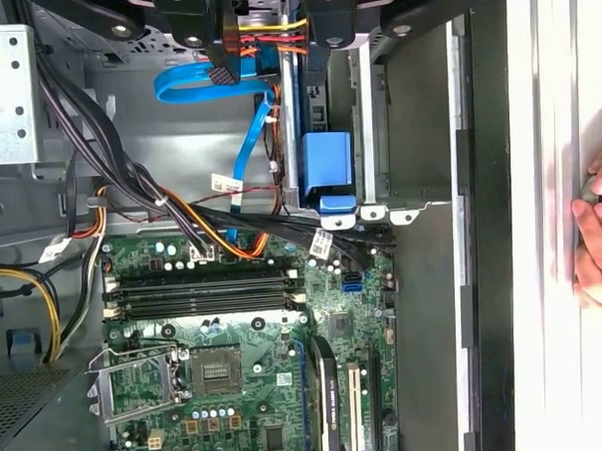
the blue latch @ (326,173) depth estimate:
19.4 cm
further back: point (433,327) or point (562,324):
Point (562,324)
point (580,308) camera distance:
39.5 cm
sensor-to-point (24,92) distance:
17.1 cm
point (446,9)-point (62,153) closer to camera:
Point (446,9)
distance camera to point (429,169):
26.5 cm
